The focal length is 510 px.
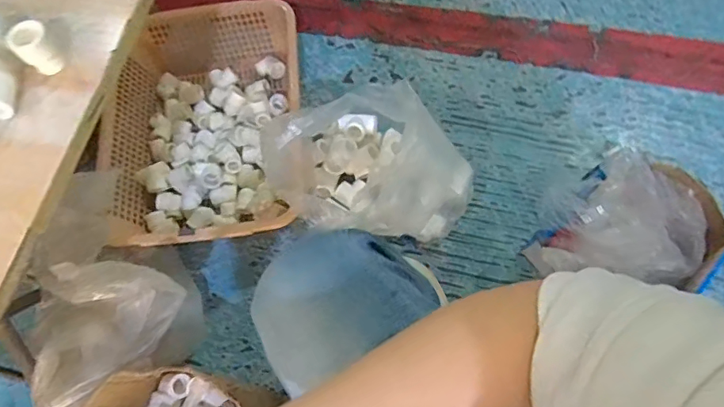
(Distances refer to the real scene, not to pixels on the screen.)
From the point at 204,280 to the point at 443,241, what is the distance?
0.412 m

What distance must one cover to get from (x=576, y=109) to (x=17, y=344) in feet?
3.104

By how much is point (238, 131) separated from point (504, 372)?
728 mm

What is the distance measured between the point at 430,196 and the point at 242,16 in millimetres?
495

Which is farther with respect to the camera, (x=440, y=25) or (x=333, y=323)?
(x=440, y=25)

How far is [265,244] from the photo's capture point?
88.0 centimetres

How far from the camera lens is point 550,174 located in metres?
0.885

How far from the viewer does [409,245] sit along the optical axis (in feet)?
2.819

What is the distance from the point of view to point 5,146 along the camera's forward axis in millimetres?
451

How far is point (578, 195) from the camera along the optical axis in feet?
2.286

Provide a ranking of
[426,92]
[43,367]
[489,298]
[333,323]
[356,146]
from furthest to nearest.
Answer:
[426,92] > [356,146] > [43,367] > [333,323] > [489,298]

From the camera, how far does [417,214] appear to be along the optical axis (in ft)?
2.757

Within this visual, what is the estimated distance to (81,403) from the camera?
0.687 m

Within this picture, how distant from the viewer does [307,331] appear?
367mm

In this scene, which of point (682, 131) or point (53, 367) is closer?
point (53, 367)

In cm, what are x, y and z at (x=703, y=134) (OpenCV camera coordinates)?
(59.5, -12.1, 89.1)

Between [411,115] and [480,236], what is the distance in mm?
237

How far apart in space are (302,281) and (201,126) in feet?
2.156

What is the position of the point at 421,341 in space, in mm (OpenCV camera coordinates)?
(31, 73, 268)

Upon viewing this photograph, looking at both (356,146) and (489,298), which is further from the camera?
(356,146)

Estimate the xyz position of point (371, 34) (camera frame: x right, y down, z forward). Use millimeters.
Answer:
(20, -344, 1038)

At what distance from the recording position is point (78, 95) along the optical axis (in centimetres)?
46.0

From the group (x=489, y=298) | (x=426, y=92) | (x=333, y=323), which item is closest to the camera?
(x=489, y=298)
